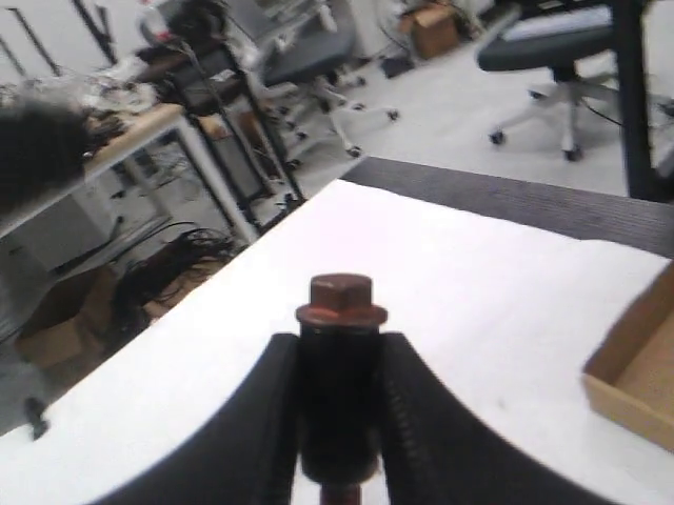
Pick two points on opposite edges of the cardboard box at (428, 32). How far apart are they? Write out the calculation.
True size ≈ 28.2 cm
Endpoints: (411, 40), (454, 21)
Size in pixels = √((454 - 411)² + (40 - 21)²) = 47 px
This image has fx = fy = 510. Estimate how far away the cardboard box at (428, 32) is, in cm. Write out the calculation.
Distance from the camera = focal length · true size / size in pixels = 510 · 28.2 / 47 = 306.0 cm
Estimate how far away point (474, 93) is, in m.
2.65
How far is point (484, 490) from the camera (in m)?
0.06
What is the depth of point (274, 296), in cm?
64.9
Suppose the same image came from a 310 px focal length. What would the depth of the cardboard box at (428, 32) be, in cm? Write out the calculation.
Distance from the camera = focal length · true size / size in pixels = 310 · 28.2 / 47 = 186.0 cm
